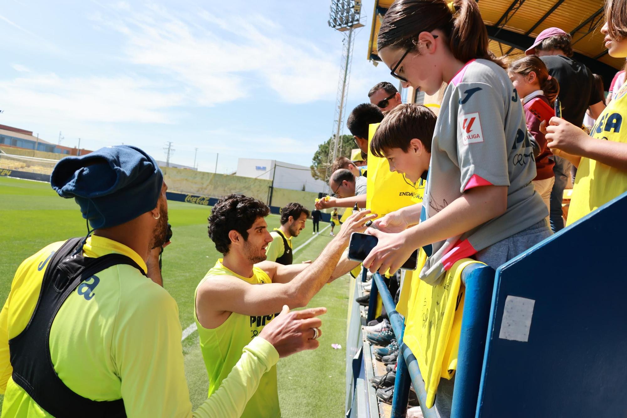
true width of the navy blue beanie hat: 20 cm.
the navy blue beanie hat span: 28 cm.
3D distance between the pink cap at (544,37) and the navy blue beanie hat at (110,184): 197 cm.
the smartphone at (367,246) real-world length: 17 cm.
